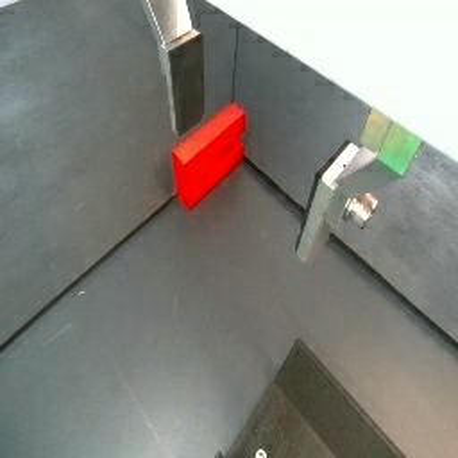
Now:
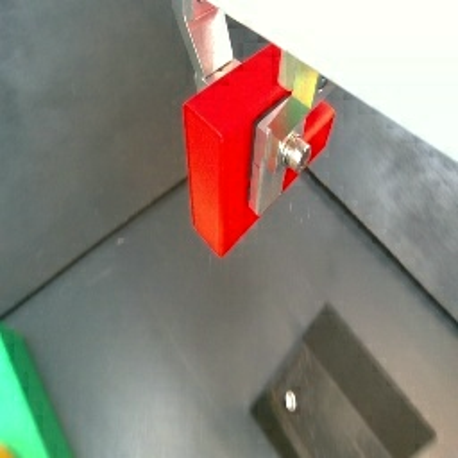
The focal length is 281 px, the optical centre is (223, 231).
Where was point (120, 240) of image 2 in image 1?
[81, 292]
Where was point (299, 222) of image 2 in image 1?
[273, 249]
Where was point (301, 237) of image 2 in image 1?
[275, 264]
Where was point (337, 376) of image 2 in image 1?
[315, 422]
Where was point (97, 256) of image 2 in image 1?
[57, 312]
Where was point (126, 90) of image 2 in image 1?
[77, 136]
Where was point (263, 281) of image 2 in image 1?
[233, 319]
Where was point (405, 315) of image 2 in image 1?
[395, 340]
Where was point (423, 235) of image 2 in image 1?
[407, 247]
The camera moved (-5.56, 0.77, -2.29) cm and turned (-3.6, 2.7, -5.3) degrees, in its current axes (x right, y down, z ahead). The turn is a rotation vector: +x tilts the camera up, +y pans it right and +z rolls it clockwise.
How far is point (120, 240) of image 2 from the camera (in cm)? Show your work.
Match in image 1: (81, 292)
Lens distortion: small, but non-square pixels can throw off triangulation
Depth: about 33.0 cm
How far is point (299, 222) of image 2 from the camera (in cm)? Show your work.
Match in image 1: (273, 249)
Lens distortion: small
Corrected for the turn = (273, 249) rotated by (3.6, -2.7, 5.3) degrees = (258, 235)
Disparity in x = 258 - 299 = -41 px
Pixels from centre = 258 - 223 = 35 px
Depth = (focal length * move right - pixels from centre * move ahead) / disparity = (281 * (-5.56) - 35 * (-2.29)) / (-41) = (-1562.36 - (-80.15)) / (-41) = -1482.21 / (-41) = 36.2 cm
